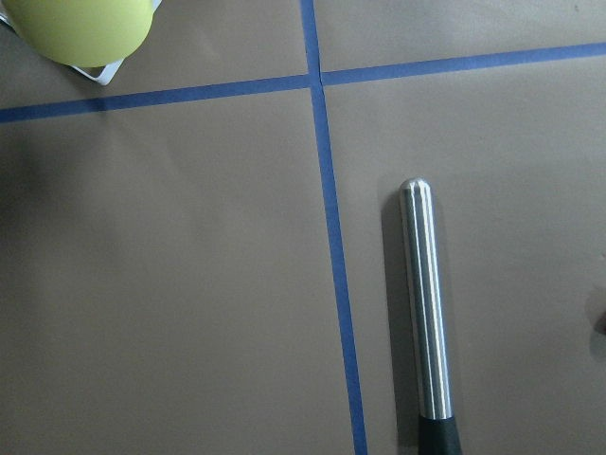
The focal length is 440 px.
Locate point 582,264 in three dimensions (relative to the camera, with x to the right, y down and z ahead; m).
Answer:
(0.217, 0.027, 0.341)

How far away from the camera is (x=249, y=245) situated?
1.073 feet

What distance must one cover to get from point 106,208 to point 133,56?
0.112m

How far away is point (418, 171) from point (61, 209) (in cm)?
26.5

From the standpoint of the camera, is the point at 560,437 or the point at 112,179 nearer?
the point at 112,179

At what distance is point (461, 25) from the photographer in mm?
330

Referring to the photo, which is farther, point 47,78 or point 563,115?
point 563,115

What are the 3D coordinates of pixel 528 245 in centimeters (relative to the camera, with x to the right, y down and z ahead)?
(17.3, 1.2, 33.8)

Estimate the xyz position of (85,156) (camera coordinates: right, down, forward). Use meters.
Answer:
(-0.158, -0.053, 0.319)

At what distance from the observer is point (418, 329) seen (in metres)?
0.322

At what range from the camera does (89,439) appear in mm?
326

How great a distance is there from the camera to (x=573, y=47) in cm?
33.4

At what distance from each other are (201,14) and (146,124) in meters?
0.089

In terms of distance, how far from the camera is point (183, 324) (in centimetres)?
32.6

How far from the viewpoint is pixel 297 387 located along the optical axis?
0.332 m

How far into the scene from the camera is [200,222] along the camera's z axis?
325 mm

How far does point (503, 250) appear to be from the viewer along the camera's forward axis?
0.337 meters

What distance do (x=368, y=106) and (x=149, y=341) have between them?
0.238m

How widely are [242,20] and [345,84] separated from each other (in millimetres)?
88

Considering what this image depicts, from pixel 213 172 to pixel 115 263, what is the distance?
0.098 metres
